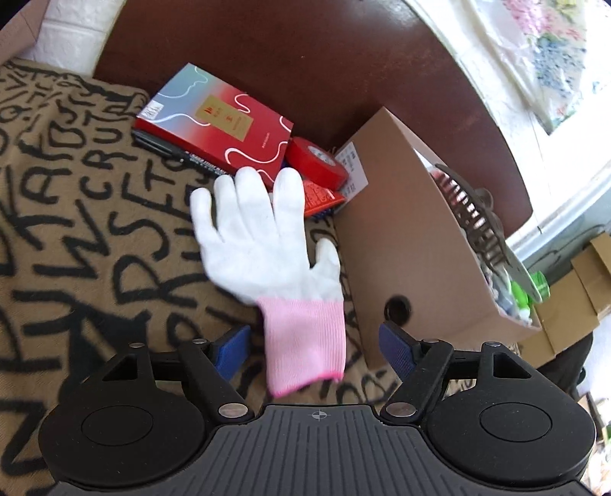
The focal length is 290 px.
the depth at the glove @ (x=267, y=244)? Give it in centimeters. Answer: 18.7
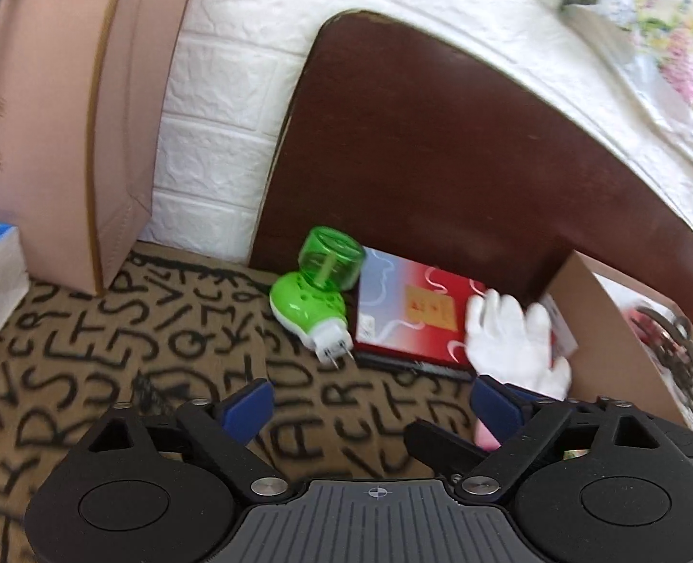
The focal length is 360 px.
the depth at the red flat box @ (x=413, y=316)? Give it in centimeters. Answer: 29.7
